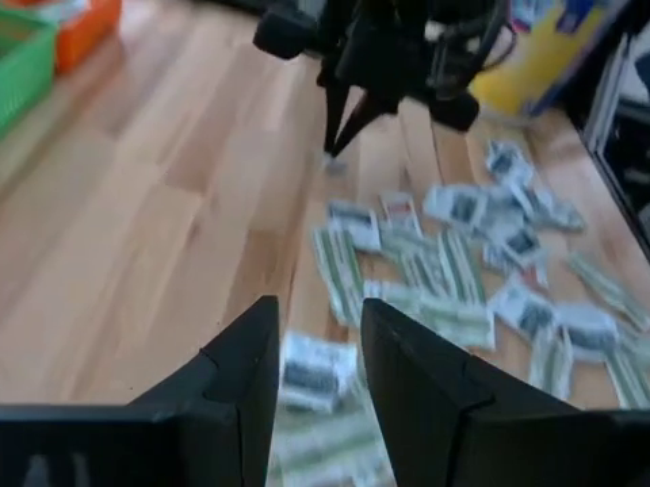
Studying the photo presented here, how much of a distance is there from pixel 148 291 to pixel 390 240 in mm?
204

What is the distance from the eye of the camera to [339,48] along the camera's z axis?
348 mm

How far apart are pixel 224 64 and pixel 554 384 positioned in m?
0.462

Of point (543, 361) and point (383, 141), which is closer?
point (543, 361)

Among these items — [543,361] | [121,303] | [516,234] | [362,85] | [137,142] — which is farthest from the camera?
[516,234]

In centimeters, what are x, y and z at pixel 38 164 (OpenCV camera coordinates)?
(-23.1, -6.4, 33.3)

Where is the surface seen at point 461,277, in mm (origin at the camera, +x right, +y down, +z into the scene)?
(113, 29, 380)

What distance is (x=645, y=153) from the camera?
2.377 ft

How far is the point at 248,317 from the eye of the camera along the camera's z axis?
0.091 metres

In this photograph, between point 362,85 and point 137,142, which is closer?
point 362,85

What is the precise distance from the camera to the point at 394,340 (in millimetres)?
84

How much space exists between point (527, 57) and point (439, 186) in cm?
21.0

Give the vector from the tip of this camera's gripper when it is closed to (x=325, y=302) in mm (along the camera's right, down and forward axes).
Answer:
(-1, 24, 216)

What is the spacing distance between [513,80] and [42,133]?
52.1 cm

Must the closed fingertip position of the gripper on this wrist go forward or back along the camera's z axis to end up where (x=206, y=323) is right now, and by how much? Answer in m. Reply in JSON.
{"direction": "forward", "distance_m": 0.176}

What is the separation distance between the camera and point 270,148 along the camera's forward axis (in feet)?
1.408

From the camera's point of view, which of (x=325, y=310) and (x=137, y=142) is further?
(x=137, y=142)

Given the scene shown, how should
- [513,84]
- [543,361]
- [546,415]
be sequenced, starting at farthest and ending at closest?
1. [513,84]
2. [543,361]
3. [546,415]

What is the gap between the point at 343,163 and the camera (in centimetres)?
44.7

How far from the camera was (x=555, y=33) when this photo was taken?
1.667 ft

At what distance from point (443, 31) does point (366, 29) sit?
60 mm

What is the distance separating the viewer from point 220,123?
17.07 inches

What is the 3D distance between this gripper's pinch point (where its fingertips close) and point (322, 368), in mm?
185

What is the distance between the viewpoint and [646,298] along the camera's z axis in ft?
1.431

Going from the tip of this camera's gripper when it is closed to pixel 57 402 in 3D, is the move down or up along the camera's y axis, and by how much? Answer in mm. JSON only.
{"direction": "down", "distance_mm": 68}

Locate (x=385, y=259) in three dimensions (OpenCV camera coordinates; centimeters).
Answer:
(4.9, 1.3, 37.2)

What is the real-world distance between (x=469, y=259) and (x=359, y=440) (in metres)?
0.200
